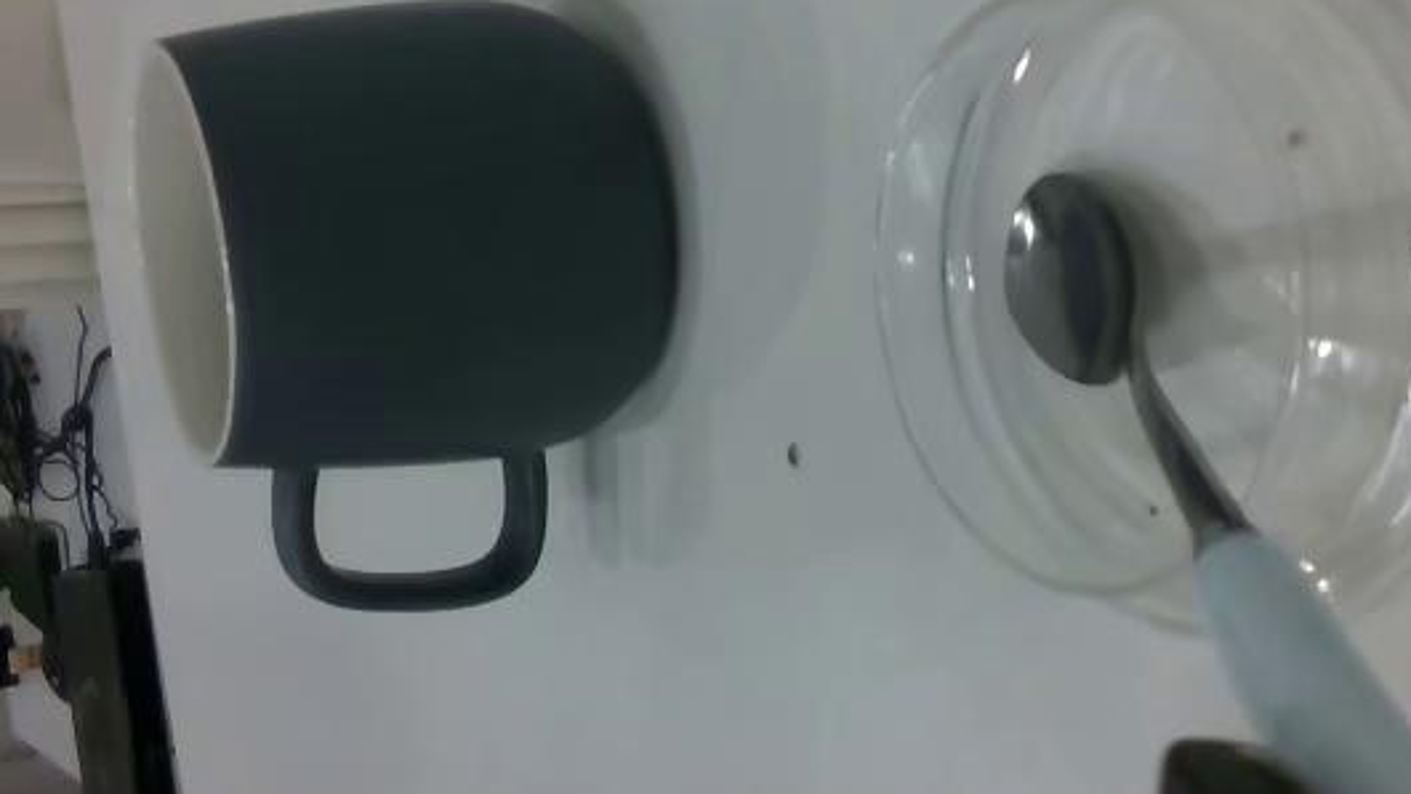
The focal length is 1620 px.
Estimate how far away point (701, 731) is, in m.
0.339
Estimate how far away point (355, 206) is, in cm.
28.0
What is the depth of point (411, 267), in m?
0.285
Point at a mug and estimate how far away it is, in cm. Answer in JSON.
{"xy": [408, 211], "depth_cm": 28.5}
